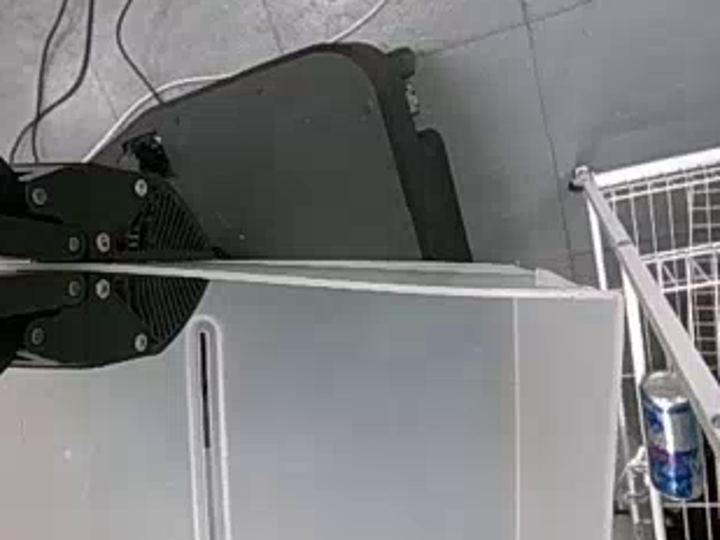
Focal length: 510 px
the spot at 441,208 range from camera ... 0.774 m
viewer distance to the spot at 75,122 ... 1.100 m
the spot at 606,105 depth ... 0.793 m
